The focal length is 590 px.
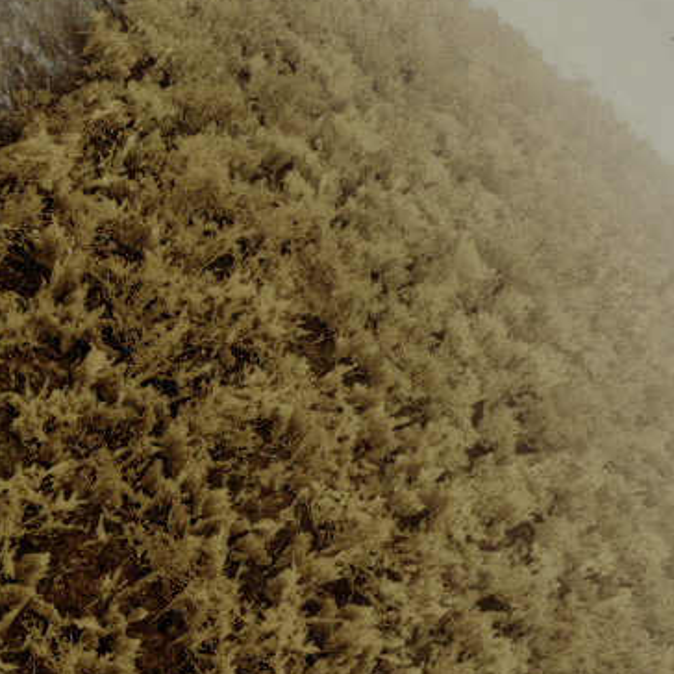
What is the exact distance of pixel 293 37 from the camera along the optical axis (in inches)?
313

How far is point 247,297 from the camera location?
4587 mm

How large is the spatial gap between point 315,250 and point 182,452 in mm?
2411

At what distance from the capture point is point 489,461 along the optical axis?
5.68m

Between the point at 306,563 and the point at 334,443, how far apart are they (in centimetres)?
89

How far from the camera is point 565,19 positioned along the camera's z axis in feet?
80.6

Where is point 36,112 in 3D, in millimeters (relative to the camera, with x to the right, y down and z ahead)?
(-2099, -1598, 4538)

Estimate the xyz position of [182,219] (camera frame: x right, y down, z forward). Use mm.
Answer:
(-1210, -947, 4993)

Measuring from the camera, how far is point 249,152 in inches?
235

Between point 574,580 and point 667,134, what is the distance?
81.6 ft

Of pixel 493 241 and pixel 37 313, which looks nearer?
pixel 37 313

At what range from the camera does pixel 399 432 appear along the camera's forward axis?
5254 mm

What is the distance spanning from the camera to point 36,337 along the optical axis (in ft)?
13.5

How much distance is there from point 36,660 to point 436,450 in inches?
119

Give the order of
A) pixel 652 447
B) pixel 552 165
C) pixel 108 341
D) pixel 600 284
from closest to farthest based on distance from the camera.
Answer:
pixel 108 341 < pixel 652 447 < pixel 600 284 < pixel 552 165

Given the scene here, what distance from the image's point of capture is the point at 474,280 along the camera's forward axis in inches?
283

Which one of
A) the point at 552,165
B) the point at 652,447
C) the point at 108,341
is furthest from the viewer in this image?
the point at 552,165

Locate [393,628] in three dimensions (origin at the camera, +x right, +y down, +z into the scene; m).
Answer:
(0.44, 2.17, 4.36)

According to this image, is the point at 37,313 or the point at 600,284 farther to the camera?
the point at 600,284

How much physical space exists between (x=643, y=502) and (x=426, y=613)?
169 inches

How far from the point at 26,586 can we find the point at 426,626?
268cm

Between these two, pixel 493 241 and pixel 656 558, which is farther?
pixel 493 241

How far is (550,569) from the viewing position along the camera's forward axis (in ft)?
17.8
